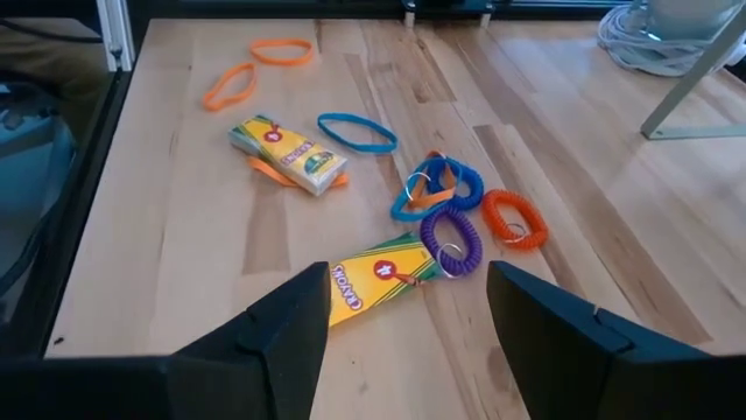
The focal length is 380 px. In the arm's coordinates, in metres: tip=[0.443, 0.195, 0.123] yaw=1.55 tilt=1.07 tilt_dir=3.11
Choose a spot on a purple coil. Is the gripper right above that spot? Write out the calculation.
Purple coil: pixel (457, 267)
Where the gripper would land: (392, 394)
Offset right in the picture ≈ 0.045 m
Offset up in the picture ≈ 0.081 m
Picture right, in the arm's axes = (cos(yaw), sin(yaw)) = (cos(1.55), sin(1.55)) = (0.021, 1.000)
Picture up, in the arm's axes = (-sin(yaw), cos(yaw)) = (-1.000, 0.021)
Move = offset right · picture right + offset up · picture up = 0.045 · (0.021, 1.000) + 0.081 · (-1.000, 0.021) = (-0.080, 0.047) m
New position = tip + move = (0.443, 0.195) + (-0.080, 0.047) = (0.363, 0.242) m
Length of the move = √((-0.080)² + 0.047²) = 0.093 m
Lined up (within 0.02 m)? 0.093 ≥ 0.02, so no
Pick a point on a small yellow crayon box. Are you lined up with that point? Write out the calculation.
Small yellow crayon box: pixel (379, 274)
Where the gripper would land: (392, 394)
Offset right in the picture ≈ -0.008 m
Offset up in the picture ≈ 0.069 m
Picture right, in the arm's axes = (cos(yaw), sin(yaw)) = (cos(1.55), sin(1.55)) = (0.021, 1.000)
Picture up, in the arm's axes = (-sin(yaw), cos(yaw)) = (-1.000, 0.021)
Move = offset right · picture right + offset up · picture up = -0.008 · (0.021, 1.000) + 0.069 · (-1.000, 0.021) = (-0.069, -0.007) m
New position = tip + move = (0.443, 0.195) + (-0.069, -0.007) = (0.374, 0.188) m
Length of the move = √((-0.069)² + (-0.007)²) = 0.069 m
Lined up (within 0.02 m)? 0.069 ≥ 0.02, so no
